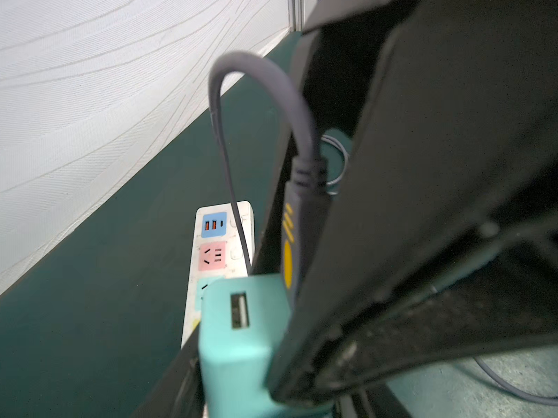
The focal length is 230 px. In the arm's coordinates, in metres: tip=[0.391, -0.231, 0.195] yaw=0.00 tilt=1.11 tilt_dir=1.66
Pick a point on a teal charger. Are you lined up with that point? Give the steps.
Teal charger: pixel (231, 395)
Spot straight below the gripper: (292, 365)
Error right in the image ≈ -0.003 m
Error up in the image ≈ -0.018 m
Image right, in the arm's axes = (cos(yaw), sin(yaw)) = (cos(0.00), sin(0.00)) = (1.000, 0.000)
Image up, in the arm's axes = (-sin(yaw), cos(yaw)) = (0.000, 1.000)
Move = error right × image right + error up × image up = -0.003 × (1.000, 0.000) + (-0.018) × (0.000, 1.000) = (-0.003, -0.018) m
New position = tip + move = (0.391, -0.231) + (-0.003, -0.018) = (0.388, -0.249) m
Length of the move = √((-0.003)² + (-0.018)²) = 0.018 m
Lined up (within 0.02 m)? 0.018 < 0.02, so yes
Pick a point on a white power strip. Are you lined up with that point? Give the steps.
White power strip: pixel (217, 258)
Spot straight below the gripper: (292, 365)
Error right in the image ≈ -0.080 m
Error up in the image ≈ 0.103 m
Image right, in the arm's axes = (cos(yaw), sin(yaw)) = (cos(0.00), sin(0.00)) = (1.000, 0.000)
Image up, in the arm's axes = (-sin(yaw), cos(yaw)) = (0.000, 1.000)
Move = error right × image right + error up × image up = -0.080 × (1.000, 0.000) + 0.103 × (0.000, 1.000) = (-0.080, 0.103) m
New position = tip + move = (0.391, -0.231) + (-0.080, 0.103) = (0.311, -0.128) m
Length of the move = √((-0.080)² + 0.103²) = 0.130 m
Lined up (within 0.02 m)? 0.130 ≥ 0.02, so no
